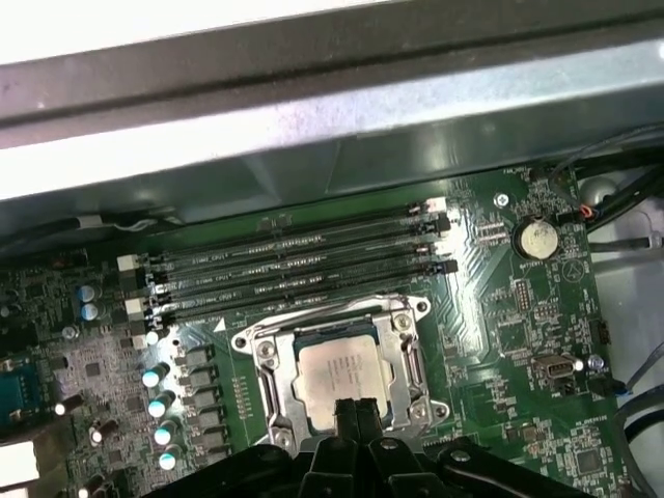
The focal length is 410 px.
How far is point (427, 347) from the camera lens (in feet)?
0.71

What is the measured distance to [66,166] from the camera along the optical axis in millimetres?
59

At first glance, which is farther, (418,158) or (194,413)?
(194,413)

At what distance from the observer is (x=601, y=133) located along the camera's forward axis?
0.18 meters

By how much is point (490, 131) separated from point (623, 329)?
0.18 metres

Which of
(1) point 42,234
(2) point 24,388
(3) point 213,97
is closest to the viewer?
(3) point 213,97

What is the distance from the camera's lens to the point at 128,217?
175 mm

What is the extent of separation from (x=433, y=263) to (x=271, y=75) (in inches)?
6.41

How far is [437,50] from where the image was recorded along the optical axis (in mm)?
62

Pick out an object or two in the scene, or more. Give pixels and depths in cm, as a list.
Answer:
- socket (336, 363): 20.5 cm

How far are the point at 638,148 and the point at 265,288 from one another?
23.0cm

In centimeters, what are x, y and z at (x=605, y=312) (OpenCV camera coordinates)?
(15.9, 3.4, 23.6)

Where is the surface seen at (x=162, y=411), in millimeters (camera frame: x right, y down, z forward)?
(-83, 77, 200)

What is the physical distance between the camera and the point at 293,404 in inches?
8.09

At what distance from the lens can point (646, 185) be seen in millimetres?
229

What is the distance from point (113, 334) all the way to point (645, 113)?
25.3cm

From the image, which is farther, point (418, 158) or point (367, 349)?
point (367, 349)

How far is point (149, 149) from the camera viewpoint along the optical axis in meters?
0.06
